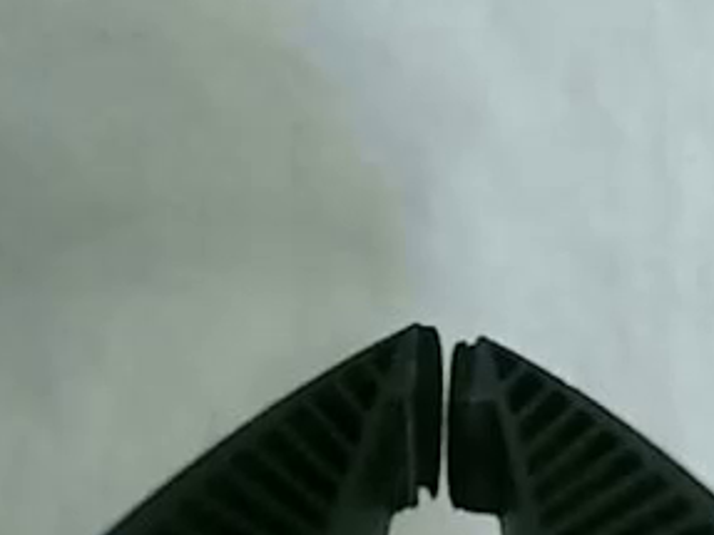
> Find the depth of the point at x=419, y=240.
136 mm
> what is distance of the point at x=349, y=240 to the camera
137 mm
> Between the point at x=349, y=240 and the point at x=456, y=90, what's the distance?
23 mm
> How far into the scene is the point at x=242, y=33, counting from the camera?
128 mm
